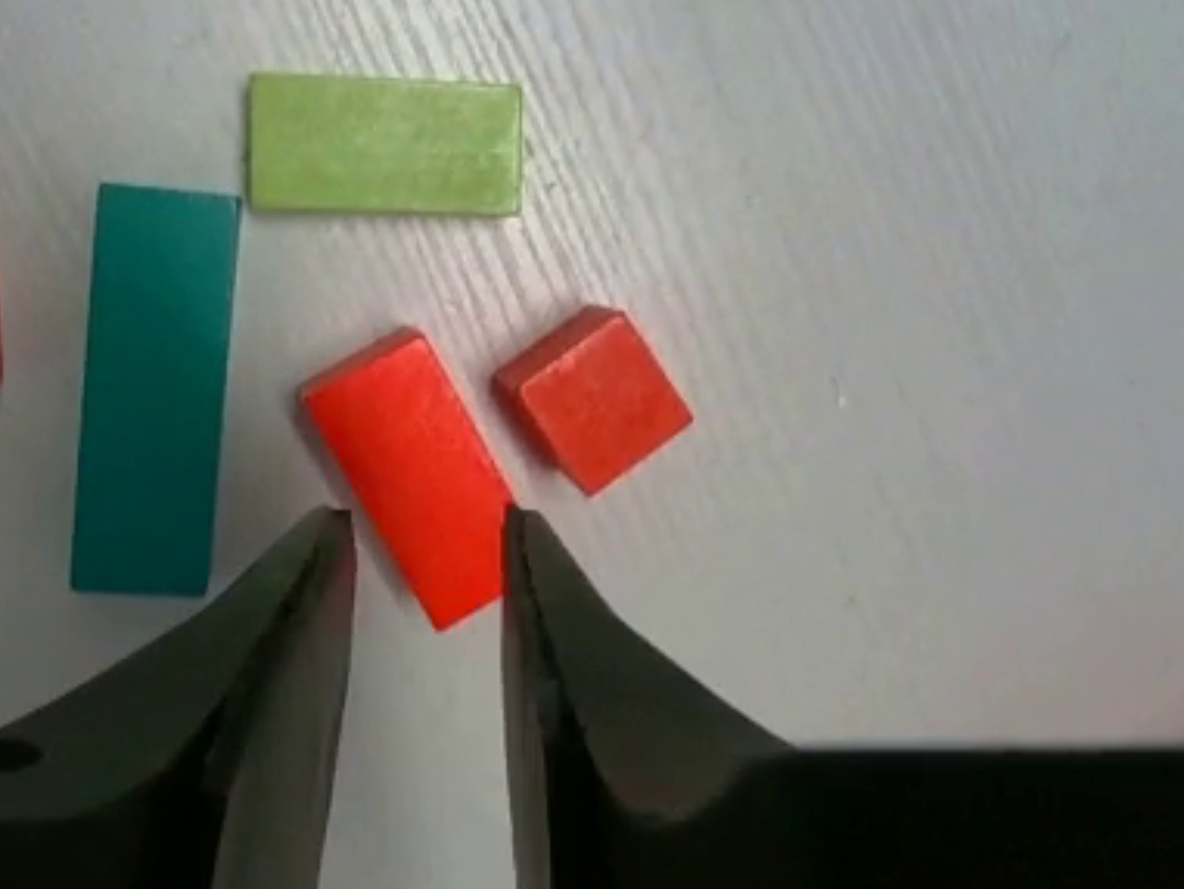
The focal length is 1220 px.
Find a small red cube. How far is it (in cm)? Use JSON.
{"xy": [588, 399], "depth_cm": 22.2}
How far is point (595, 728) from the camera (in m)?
0.083
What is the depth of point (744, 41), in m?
0.242
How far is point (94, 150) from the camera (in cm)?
22.7
